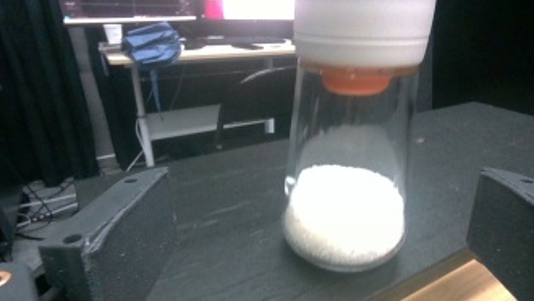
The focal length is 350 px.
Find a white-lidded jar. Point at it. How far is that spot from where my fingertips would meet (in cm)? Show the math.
Where the fingertips would meet: pixel (325, 189), depth ≈ 11.2 cm
White-lidded jar: pixel (361, 28), depth ≈ 11.2 cm
Ahead = object depth - fingertip depth = 11.2 - 11.2 = 0.0 cm
Right of the fingertips ≈ 1.2 cm
Down from the fingertips ≈ -5.1 cm
Straight-line distance = √(ahead² + right² + down²) = √(0.0² + 1.2² + (-5.1)²) = 5.2 cm
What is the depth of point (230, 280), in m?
0.154
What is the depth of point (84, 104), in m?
1.873
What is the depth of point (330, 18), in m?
0.114
